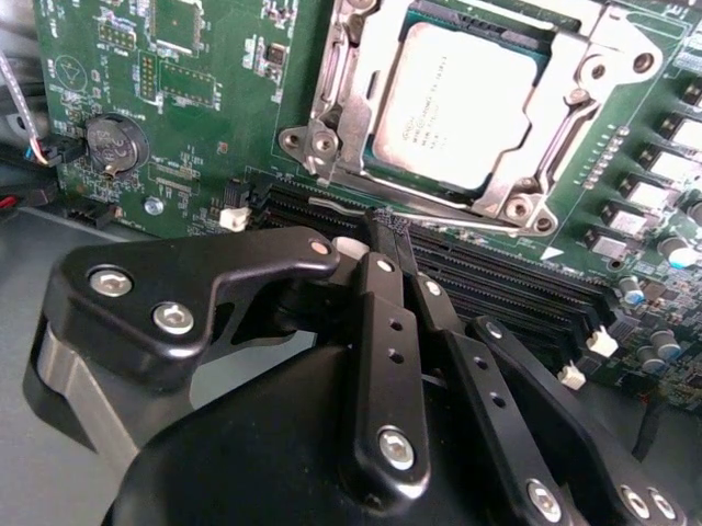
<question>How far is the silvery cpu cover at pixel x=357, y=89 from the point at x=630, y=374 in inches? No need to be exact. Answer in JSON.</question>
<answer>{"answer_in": 6}</answer>
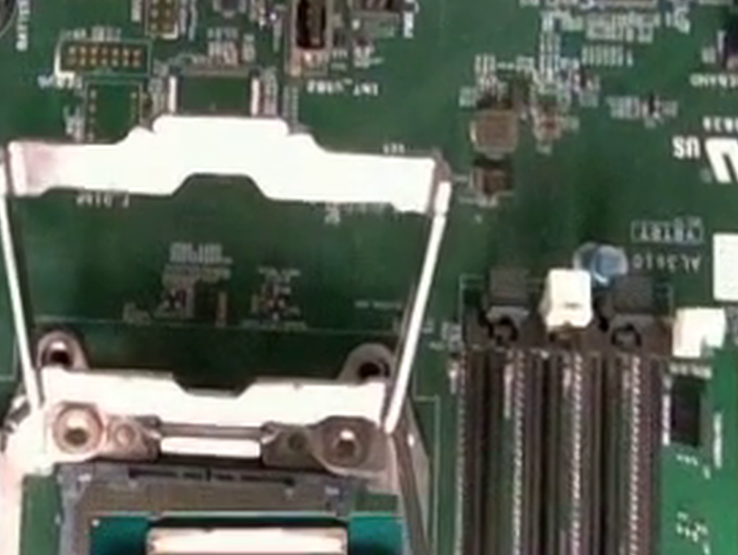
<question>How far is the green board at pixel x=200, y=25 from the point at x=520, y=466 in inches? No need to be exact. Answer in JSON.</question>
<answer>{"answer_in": 4}</answer>
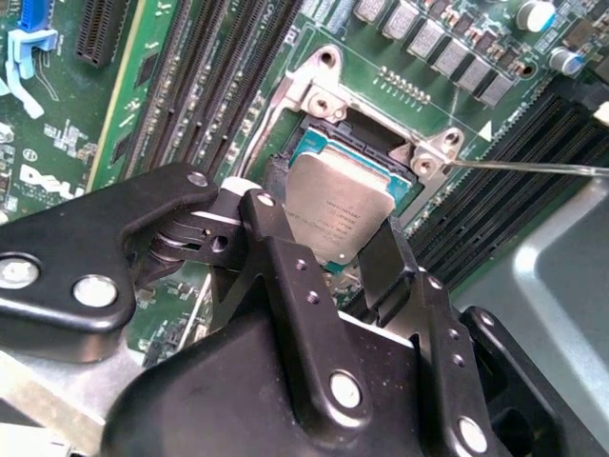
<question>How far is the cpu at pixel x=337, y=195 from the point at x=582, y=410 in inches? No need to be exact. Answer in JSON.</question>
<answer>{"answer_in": 4}</answer>
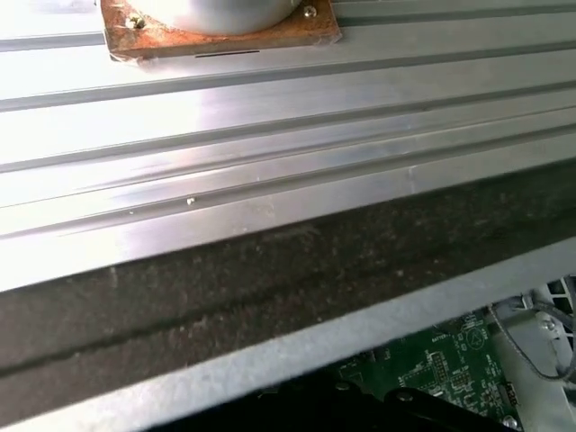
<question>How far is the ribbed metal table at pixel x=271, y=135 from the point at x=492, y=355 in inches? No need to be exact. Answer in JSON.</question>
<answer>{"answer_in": 8}</answer>
